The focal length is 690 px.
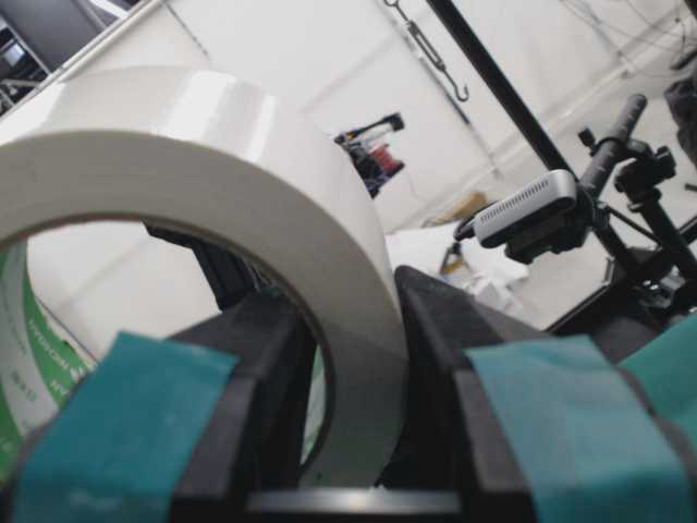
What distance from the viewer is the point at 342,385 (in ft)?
0.352
